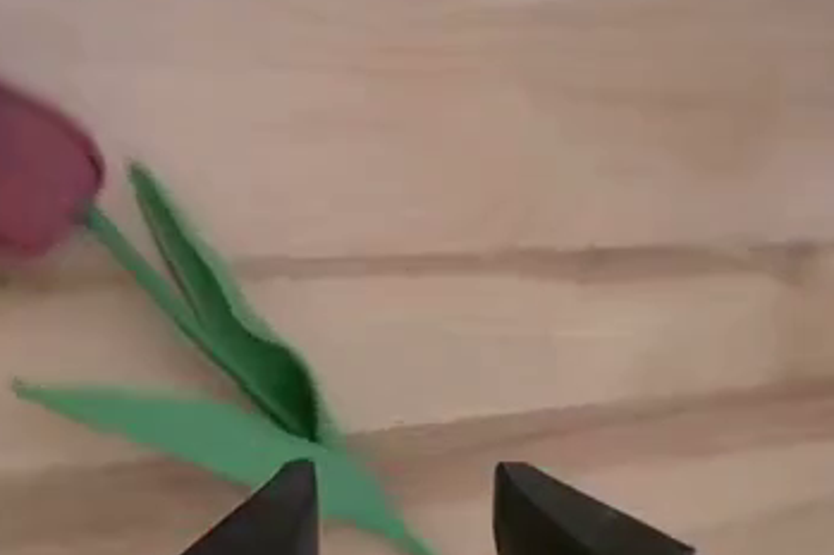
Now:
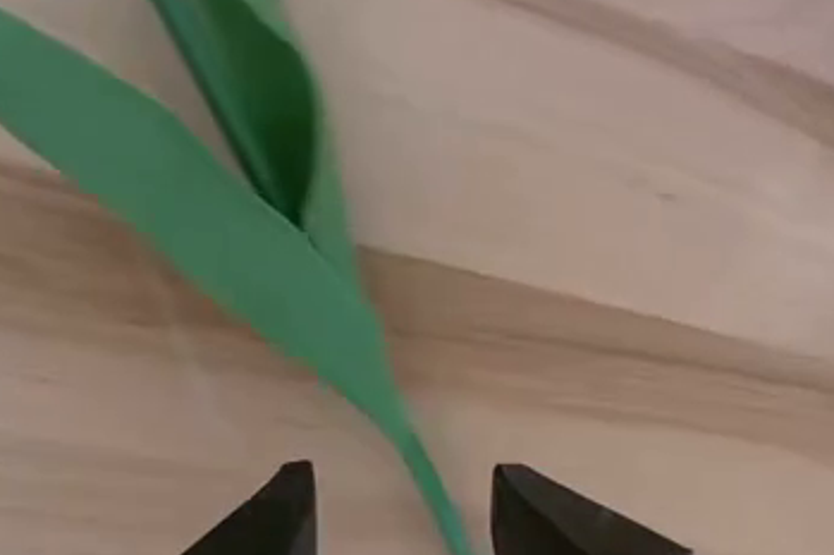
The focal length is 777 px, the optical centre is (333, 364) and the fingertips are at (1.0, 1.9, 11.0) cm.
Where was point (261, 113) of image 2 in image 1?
[272, 383]
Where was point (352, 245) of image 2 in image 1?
[341, 435]
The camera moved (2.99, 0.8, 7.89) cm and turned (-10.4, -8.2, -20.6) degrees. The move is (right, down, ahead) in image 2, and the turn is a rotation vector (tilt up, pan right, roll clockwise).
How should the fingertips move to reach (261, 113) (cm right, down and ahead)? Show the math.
Same point in image 1: (272, 383)
Lens distortion: small
Without the rotation = (272, 383) rotated by (10.4, 8.2, 20.6) degrees = (404, 241)
Parallax in x = 404 − 261 = 143 px
Pixels from centre = 404 − 333 = 71 px
Depth = (focal length × move right − pixels from centre × move ahead) / parallax = (777 × 2.99 − 71 × 7.89) / 143 = (2323.23 − 560.19) / 143 = 1763.04 / 143 = 12.3 cm
Right of the camera = (x − centre x) × depth / focal length = (261 − 333) × 12.3 / 777 = -1.1 cm
Down from the camera = (y − centre y) × depth / focal length = (113 − 364) × 12.3 / 777 = -4.0 cm
From the fingertips = (right, down, depth) − fingertips = (-1.1, -4.0, 12.3) − (1.0, 1.9, 11.0) = (-2.1, -5.9, 1.3) cm
Would closing now pinch that exact spot? no
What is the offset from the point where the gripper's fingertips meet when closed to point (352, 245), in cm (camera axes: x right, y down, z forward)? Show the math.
Same point in image 1: (341, 435)
Lens distortion: small
Without the rotation = (341, 435) rotated by (10.4, 8.2, 20.6) degrees = (450, 315)
Parallax in x = 450 − 352 = 98 px
Pixels from centre = 450 − 333 = 117 px
Depth = (focal length × move right − pixels from centre × move ahead) / parallax = (777 × 2.99 − 117 × 7.89) / 98 = (2323.23 − 923.13) / 98 = 1400.1 / 98 = 14.3 cm
Right of the camera = (x − centre x) × depth / focal length = (352 − 333) × 14.3 / 777 = 0.3 cm
Down from the camera = (y − centre y) × depth / focal length = (245 − 364) × 14.3 / 777 = -2.2 cm
From the fingertips = (right, down, depth) − fingertips = (0.3, -2.2, 14.3) − (1.0, 1.9, 11.0) = (-0.7, -4.1, 3.3) cm
Would closing now pinch that exact spot? no
